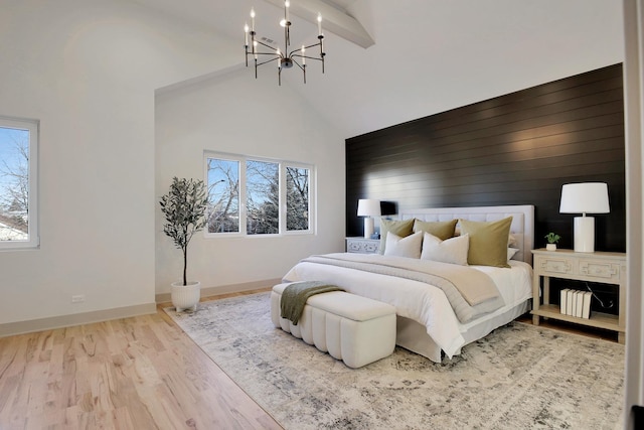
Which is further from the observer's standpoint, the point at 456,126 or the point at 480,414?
the point at 456,126

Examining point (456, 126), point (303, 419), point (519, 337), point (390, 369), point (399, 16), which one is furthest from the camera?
point (456, 126)

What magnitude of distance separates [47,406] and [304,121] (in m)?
4.93

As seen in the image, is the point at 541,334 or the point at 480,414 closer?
the point at 480,414

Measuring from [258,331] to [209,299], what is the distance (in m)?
1.55

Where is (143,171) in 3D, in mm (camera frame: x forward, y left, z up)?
(3887, 2110, 511)

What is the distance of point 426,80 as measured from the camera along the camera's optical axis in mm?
4348

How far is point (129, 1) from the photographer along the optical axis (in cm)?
376

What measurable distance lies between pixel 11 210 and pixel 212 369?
2.75 meters

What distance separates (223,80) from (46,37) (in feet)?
6.74

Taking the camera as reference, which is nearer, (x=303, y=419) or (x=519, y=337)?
(x=303, y=419)

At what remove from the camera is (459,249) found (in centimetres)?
347

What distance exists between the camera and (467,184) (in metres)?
4.52

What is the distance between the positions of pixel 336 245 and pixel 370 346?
3.83 m

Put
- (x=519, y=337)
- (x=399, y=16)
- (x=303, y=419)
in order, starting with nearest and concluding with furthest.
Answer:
(x=303, y=419)
(x=519, y=337)
(x=399, y=16)

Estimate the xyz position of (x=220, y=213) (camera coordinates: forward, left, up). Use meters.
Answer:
(4.97, 1.53, 0.02)

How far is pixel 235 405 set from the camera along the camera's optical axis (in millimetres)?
2051

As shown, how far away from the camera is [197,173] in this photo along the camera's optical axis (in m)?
4.66

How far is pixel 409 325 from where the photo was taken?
8.98 ft

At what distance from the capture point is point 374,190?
5867mm

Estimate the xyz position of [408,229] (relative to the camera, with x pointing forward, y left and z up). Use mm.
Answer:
(4363, -1141, -187)

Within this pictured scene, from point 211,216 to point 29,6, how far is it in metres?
2.92

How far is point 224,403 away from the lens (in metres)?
2.07
